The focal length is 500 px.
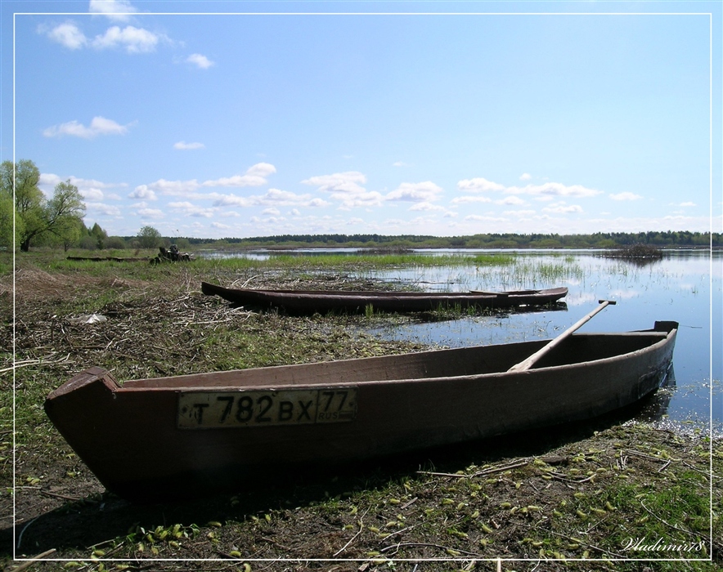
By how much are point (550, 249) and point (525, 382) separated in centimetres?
5698

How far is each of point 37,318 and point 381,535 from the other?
709cm

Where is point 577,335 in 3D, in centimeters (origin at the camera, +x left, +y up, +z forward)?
(-258, -59, 595)

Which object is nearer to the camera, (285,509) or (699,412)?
(285,509)

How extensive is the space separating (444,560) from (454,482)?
0.83 meters

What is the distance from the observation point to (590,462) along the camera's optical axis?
3.62 m

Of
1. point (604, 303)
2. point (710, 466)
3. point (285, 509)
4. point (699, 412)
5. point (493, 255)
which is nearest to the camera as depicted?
point (285, 509)

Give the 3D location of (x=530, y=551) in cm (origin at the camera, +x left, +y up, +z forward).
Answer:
(-86, -135, 254)

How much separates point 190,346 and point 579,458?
472 cm

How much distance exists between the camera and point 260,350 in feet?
21.9

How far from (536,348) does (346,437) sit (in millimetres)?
3149

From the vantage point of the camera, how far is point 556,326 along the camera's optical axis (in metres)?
10.1

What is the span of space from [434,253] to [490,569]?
133ft

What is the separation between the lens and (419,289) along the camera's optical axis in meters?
15.5

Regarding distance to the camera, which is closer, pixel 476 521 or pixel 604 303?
pixel 476 521

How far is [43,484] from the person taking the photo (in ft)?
10.4

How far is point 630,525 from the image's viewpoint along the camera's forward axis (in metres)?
2.74

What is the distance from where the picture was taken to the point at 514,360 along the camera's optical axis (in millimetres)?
5355

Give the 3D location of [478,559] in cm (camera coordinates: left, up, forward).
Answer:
(-58, -135, 247)

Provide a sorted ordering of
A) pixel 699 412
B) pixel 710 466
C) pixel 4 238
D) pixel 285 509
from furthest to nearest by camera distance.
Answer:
pixel 4 238, pixel 699 412, pixel 710 466, pixel 285 509

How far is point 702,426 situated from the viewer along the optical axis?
15.6ft

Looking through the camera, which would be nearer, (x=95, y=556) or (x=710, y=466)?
(x=95, y=556)

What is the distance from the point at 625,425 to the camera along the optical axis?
15.3 feet
